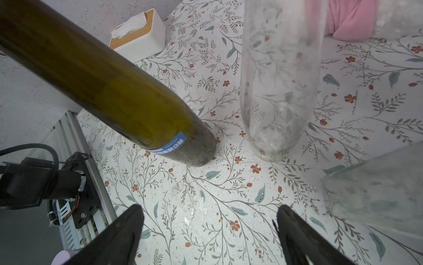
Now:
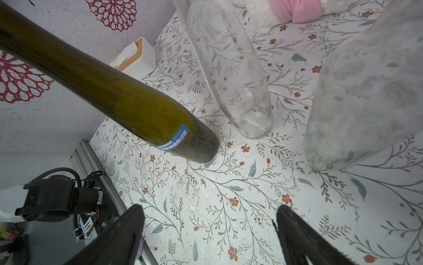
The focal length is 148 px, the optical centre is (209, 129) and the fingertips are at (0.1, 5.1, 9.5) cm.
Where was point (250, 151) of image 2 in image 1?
[261, 173]
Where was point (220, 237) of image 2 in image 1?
[213, 261]
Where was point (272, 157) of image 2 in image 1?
[284, 186]
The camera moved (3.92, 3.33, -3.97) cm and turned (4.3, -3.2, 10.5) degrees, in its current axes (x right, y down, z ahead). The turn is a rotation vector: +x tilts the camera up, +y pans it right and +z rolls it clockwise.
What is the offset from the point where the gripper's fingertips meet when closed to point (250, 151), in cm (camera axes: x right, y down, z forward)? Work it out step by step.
Same point in image 1: (261, 173)
Lens distortion: small
Without the rotation = (261, 173) rotated by (-4.3, 3.2, -10.5) degrees = (280, 175)
Disparity in x = 280 − 250 = 30 px
Pixels from centre = 280 − 209 = 71 px
Depth = (focal length × move right − pixels from centre × move ahead) / disparity = (148 × 3.92 − 71 × (-3.97)) / 30 = (580.16 − (-281.87)) / 30 = 862.03 / 30 = 28.7 cm
Right of the camera ≈ 8.0 cm
Down from the camera ≈ 4.0 cm
From the fingertips = (right, down, depth) − fingertips = (8.0, 4.0, 28.7) − (0.1, 5.1, 9.5) = (7.9, -1.1, 19.2) cm
Between the fingers? no
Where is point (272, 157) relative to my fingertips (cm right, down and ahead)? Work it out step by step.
Same point in image 1: (284, 186)
Lens distortion: small
Without the rotation = (284, 186) rotated by (-4.3, 3.2, -10.5) degrees = (308, 185)
Disparity in x = 308 − 272 = 36 px
Pixels from centre = 308 − 209 = 99 px
Depth = (focal length × move right − pixels from centre × move ahead) / disparity = (148 × 3.92 − 99 × (-3.97)) / 36 = (580.16 − (-393.03)) / 36 = 973.19 / 36 = 27.0 cm
Right of the camera ≈ 11.4 cm
Down from the camera ≈ 4.7 cm
From the fingertips = (right, down, depth) − fingertips = (11.4, 4.7, 27.0) − (0.1, 5.1, 9.5) = (11.3, -0.4, 17.5) cm
Between the fingers? no
